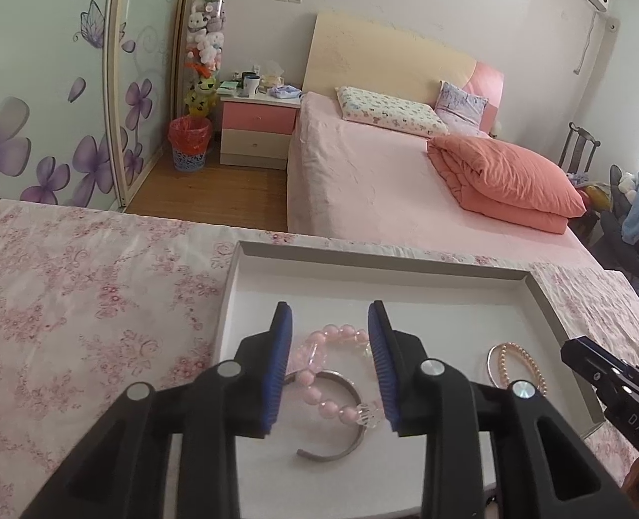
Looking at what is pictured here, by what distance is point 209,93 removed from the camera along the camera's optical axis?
1.58 metres

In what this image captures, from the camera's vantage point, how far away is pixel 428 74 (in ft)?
5.69

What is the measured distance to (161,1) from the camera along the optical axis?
3.420ft

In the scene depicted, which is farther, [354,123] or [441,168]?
[354,123]

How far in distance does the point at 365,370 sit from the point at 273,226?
131.1 cm

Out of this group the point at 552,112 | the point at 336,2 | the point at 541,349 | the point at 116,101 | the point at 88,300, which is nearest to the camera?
the point at 88,300

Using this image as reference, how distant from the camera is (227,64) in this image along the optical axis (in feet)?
5.46

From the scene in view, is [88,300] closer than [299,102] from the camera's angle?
Yes

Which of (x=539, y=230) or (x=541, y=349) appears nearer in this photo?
(x=541, y=349)

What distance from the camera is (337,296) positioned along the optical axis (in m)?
0.27

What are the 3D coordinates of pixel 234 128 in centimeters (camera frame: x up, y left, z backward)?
(76.4, 50.8, -165.7)

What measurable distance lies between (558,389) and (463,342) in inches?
5.07

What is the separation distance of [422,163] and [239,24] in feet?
4.74

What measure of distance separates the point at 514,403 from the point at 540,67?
9.596 ft

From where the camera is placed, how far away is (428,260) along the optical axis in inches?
11.17

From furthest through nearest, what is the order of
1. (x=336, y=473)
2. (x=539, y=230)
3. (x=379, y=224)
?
(x=539, y=230) > (x=379, y=224) > (x=336, y=473)

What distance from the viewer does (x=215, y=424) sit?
0.06 metres

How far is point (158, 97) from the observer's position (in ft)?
4.89

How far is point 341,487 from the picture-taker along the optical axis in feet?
0.51

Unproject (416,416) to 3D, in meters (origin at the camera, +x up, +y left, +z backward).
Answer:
(-0.038, -0.023, -0.065)

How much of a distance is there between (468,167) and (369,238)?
59.6cm

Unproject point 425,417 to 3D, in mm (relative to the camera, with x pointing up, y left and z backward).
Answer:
(-39, -25, -64)

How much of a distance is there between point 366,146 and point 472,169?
0.50 meters
